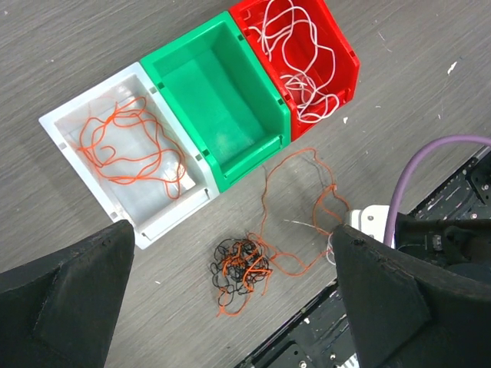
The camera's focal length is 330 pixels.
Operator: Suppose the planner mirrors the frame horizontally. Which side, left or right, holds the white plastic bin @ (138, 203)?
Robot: right
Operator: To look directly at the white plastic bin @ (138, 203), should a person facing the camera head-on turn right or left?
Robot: right
